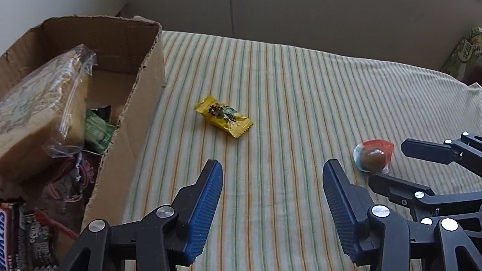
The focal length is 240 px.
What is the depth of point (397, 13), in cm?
65.7
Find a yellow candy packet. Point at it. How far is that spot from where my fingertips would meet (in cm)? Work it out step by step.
Where the fingertips would meet: at (272, 166), depth ≈ 13.1 cm
Yellow candy packet: at (217, 113), depth ≈ 20.3 cm
Ahead = object depth - fingertip depth = 20.3 - 13.1 = 7.2 cm
Right of the fingertips ≈ -4.7 cm
Down from the fingertips ≈ -2.6 cm
Straight-line distance = √(ahead² + right² + down²) = √(7.2² + (-4.7)² + (-2.6)²) = 9.0 cm
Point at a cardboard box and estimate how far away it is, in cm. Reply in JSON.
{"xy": [127, 80], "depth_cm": 21.1}
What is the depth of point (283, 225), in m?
0.160
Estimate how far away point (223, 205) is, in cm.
16.0
